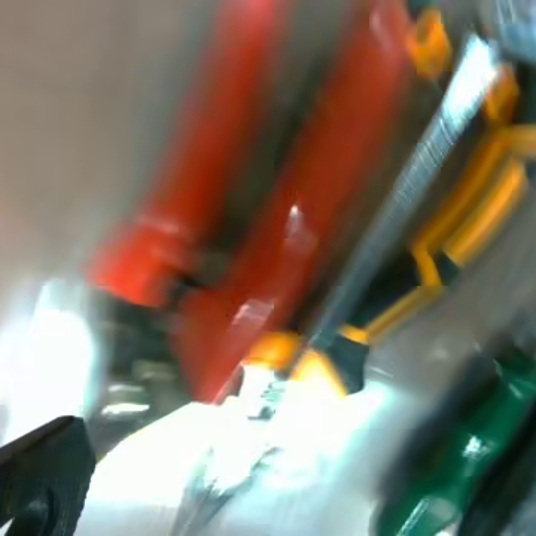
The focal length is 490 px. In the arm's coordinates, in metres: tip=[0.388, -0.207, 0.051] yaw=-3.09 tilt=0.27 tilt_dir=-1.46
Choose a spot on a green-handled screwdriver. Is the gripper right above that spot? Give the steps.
Green-handled screwdriver: pixel (484, 445)
Spot straight below the gripper: (322, 376)
Error right in the image: about 0.048 m
Error up in the image: about -0.025 m
Image right, in the arm's axes = (cos(yaw), sin(yaw)) = (cos(-3.09), sin(-3.09)) = (-0.999, -0.052)
Image up, in the arm's axes = (-sin(yaw), cos(yaw)) = (0.052, -0.999)
Move = error right * image right + error up * image up = 0.048 * (-0.999, -0.052) + (-0.025) * (0.052, -0.999) = (-0.049, 0.022) m
New position = tip + move = (0.388, -0.207) + (-0.049, 0.022) = (0.339, -0.185) m
Distance to move = sqrt((-0.049)^2 + 0.022^2) = 0.054 m
Lined up (within 0.02 m)? 0.054 >= 0.02, so no
